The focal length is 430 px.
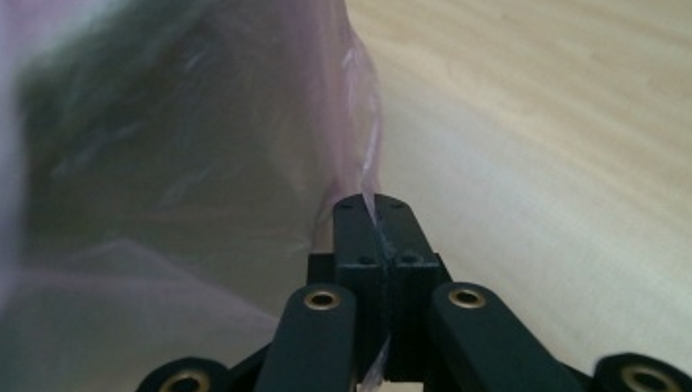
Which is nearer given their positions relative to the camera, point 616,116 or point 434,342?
point 434,342

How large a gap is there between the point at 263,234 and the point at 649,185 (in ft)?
0.685

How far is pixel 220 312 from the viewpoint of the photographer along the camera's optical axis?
0.769ft

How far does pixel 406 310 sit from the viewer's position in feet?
0.264

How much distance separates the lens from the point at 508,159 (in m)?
0.259

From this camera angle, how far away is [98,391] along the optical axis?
0.221 meters

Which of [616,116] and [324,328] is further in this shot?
[616,116]

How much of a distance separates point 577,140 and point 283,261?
186 millimetres

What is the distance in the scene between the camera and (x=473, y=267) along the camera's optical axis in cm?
22.8

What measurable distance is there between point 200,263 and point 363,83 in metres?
0.179

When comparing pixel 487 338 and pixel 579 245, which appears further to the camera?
pixel 579 245

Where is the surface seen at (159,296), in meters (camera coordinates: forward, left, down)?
(0.236, 0.105, 0.057)

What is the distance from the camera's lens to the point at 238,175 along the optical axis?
229mm

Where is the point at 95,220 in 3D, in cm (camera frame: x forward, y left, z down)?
(22.9, 13.8, 1.4)

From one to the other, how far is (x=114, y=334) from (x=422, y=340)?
21.0cm

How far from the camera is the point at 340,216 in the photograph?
0.110 m

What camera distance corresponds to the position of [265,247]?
0.240 metres

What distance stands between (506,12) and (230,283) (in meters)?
0.283

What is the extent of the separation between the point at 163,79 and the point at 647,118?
26.9 cm

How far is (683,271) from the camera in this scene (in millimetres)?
202

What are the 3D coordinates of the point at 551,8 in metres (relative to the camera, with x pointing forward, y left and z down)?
(0.320, -0.153, -0.139)

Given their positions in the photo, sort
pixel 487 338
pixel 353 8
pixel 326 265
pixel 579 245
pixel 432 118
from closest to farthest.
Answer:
pixel 487 338 → pixel 326 265 → pixel 579 245 → pixel 432 118 → pixel 353 8

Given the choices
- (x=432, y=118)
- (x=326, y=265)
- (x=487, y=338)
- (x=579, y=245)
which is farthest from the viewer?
(x=432, y=118)
